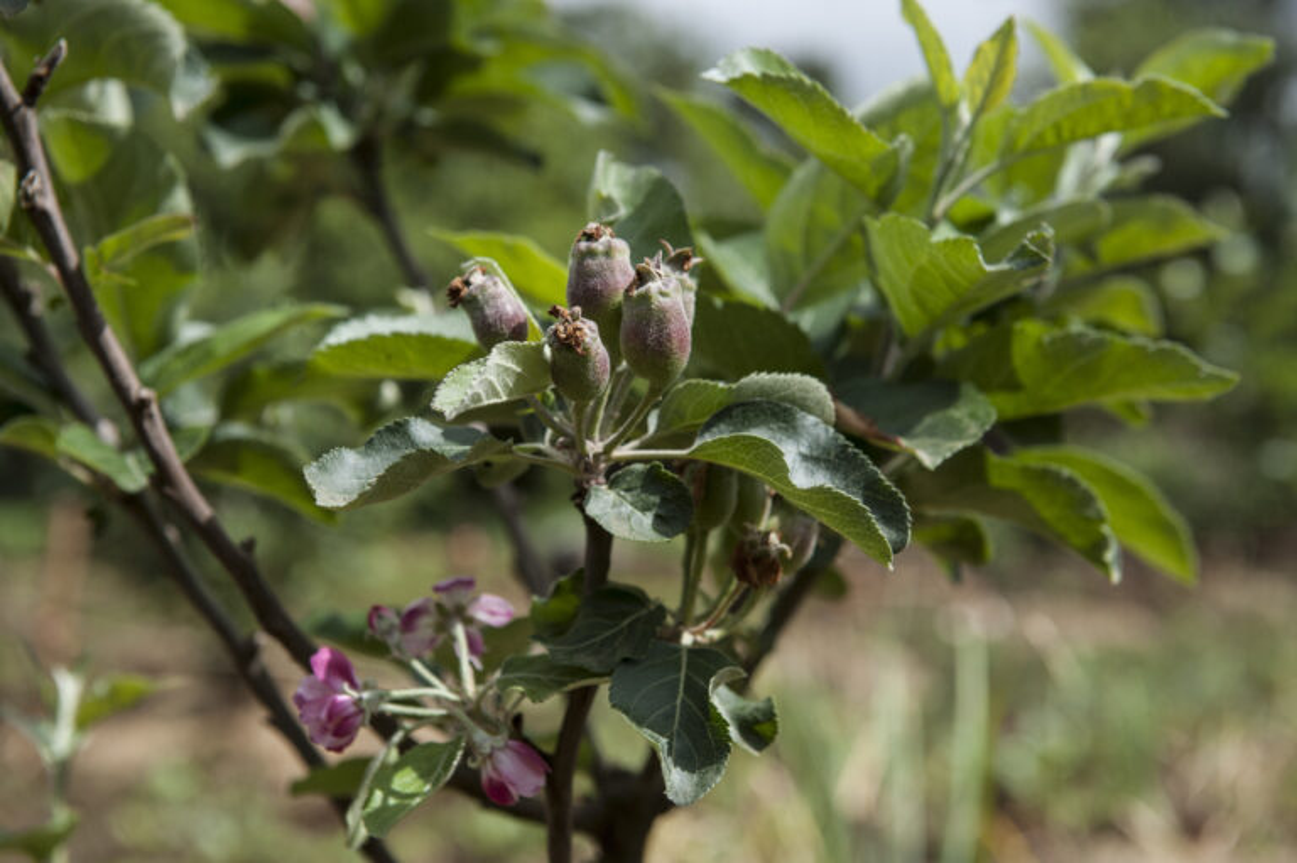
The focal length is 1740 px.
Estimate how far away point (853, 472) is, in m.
0.319
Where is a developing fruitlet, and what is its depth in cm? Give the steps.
Location: (656, 325)
Edge pixels: (652, 259), (659, 389)
Size in the image = sqrt((659 - 652)^2 + (389 - 259)^2) = 130 px
True size ≈ 2.3 cm
Depth = focal length * true size / size in the image = 1740 * 2.3 / 130 = 30.8 cm
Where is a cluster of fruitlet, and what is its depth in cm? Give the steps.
Location: (598, 314)
Edge pixels: (450, 301), (693, 314)
Size in the image = sqrt((693 - 450)^2 + (314 - 301)^2) = 243 px
True size ≈ 4.4 cm
Depth = focal length * true size / size in the image = 1740 * 4.4 / 243 = 31.5 cm
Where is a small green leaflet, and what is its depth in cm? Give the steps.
Location: (396, 461)
Edge pixels: (311, 485), (504, 441)
Size in the image = sqrt((504 - 311)^2 + (485 - 441)^2) = 198 px
True size ≈ 3.5 cm
Depth = focal length * true size / size in the image = 1740 * 3.5 / 198 = 30.8 cm
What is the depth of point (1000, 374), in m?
0.395
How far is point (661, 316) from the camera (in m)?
0.308
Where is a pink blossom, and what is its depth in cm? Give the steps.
Location: (330, 701)
Edge pixels: (326, 647), (333, 750)
Size in the image = sqrt((333 - 326)^2 + (750 - 647)^2) = 103 px
True size ≈ 2.1 cm
Depth = focal length * true size / size in the image = 1740 * 2.1 / 103 = 35.5 cm
